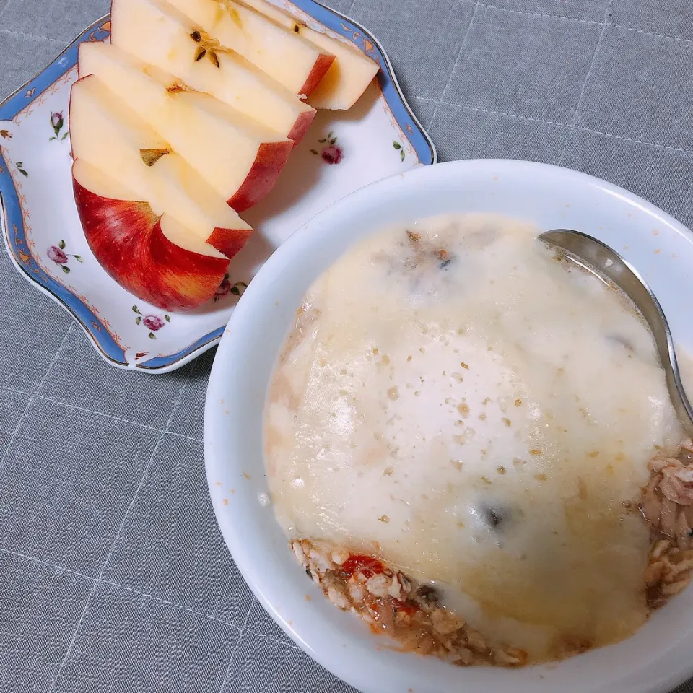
How long is the apple slice seen at (194, 125) at its longest point?
(A) 3.5 centimeters
(B) 5.1 centimeters
(C) 7.5 centimeters
C
What is the depth value of the apple slice seen at (194, 125)?
(A) 38.3 centimeters
(B) 26.6 centimeters
B
